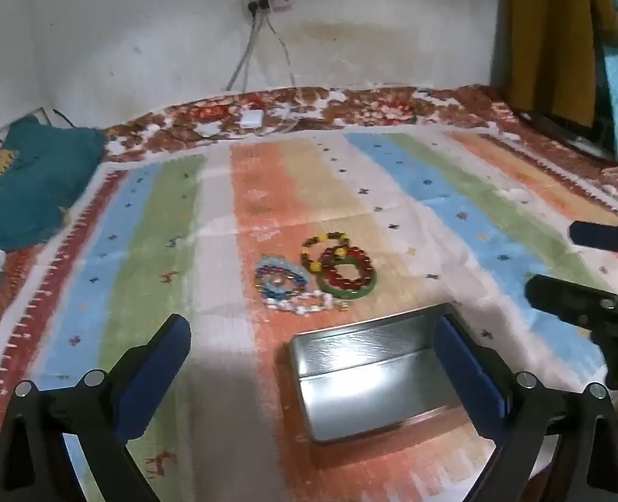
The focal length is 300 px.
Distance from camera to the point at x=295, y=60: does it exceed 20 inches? yep
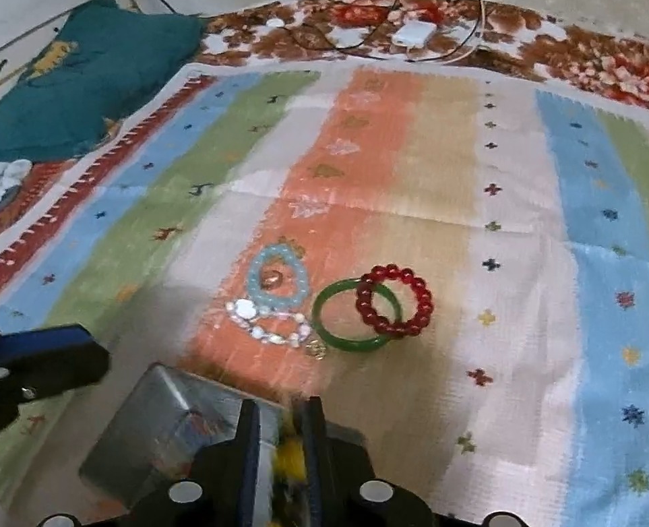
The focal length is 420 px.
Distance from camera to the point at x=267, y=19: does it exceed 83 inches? nope
